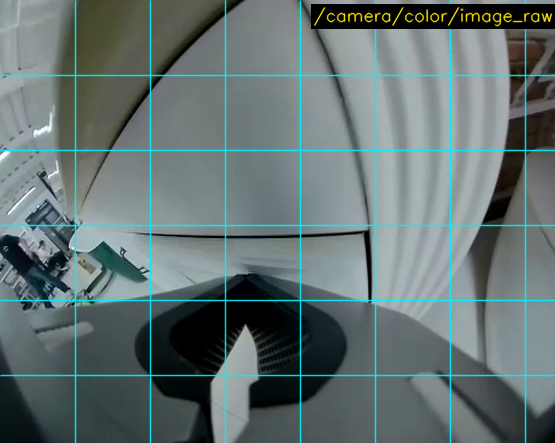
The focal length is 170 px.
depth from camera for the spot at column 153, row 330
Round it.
approx. 5 centimeters
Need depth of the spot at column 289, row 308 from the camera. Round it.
approx. 8 centimeters
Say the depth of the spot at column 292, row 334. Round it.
approx. 7 centimeters
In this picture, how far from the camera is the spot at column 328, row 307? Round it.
approx. 8 centimeters
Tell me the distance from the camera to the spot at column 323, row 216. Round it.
approx. 9 centimeters
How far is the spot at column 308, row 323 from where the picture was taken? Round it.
approx. 7 centimeters
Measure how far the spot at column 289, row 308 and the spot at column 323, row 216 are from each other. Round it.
approx. 4 centimeters
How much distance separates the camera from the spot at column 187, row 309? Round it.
approx. 7 centimeters
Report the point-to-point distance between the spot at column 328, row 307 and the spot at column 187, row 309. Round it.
approx. 6 centimeters
